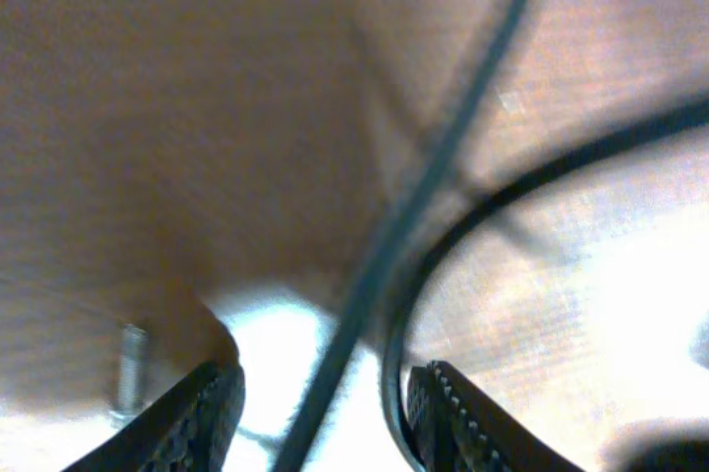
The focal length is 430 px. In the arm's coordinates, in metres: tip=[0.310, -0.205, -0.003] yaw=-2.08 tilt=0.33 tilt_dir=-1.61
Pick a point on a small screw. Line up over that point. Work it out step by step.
Small screw: at (138, 346)
Where the gripper would land: (311, 369)
Gap right in the picture ≈ -0.037 m
Gap up in the picture ≈ 0.013 m
Picture right, in the arm's axes = (cos(yaw), sin(yaw)) = (cos(-2.08), sin(-2.08)) = (-0.487, -0.873)
Picture up, in the arm's axes = (-sin(yaw), cos(yaw)) = (0.873, -0.487)
Move = gap right · picture right + gap up · picture up = -0.037 · (-0.487, -0.873) + 0.013 · (0.873, -0.487) = (0.029, 0.026) m
Target = tip + move = (0.310, -0.205) + (0.029, 0.026) = (0.339, -0.179) m
Distance to move = √(0.029² + 0.026²) = 0.039 m
Lined up before the move (within 0.02 m)? 0.039 ≥ 0.02, so no
